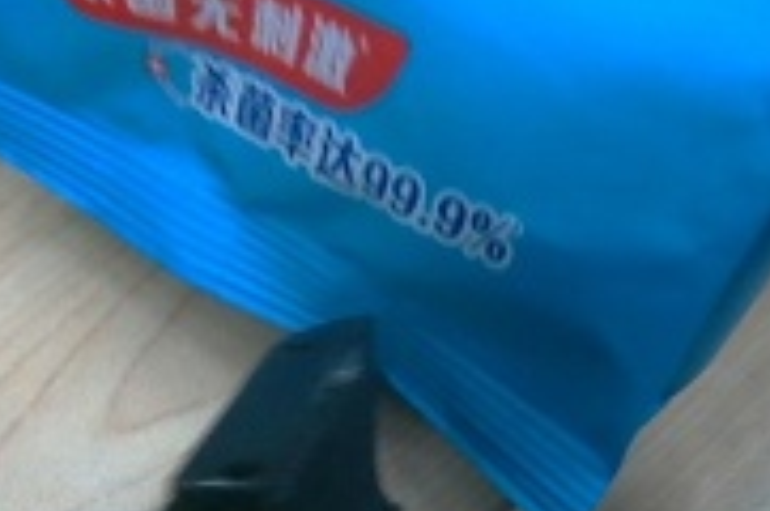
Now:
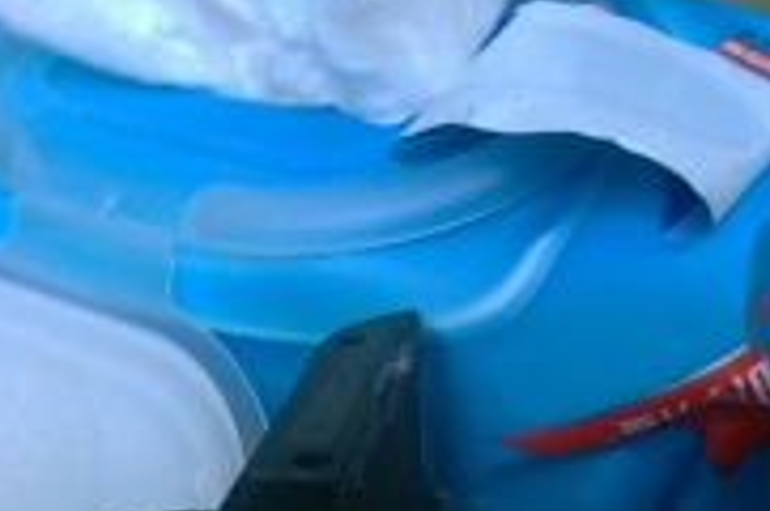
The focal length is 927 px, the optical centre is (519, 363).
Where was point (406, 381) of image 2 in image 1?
on the gripper
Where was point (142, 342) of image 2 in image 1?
out of view
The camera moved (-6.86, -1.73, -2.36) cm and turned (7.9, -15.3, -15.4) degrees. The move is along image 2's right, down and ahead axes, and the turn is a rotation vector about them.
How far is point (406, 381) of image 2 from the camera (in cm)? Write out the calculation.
Same point in image 1: it moves with the camera, so can't triangulate
Estimated depth ~ 9.8 cm
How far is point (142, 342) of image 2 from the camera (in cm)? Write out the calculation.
Same point in image 1: out of view, so can't triangulate
Estimated depth ~ 11.9 cm
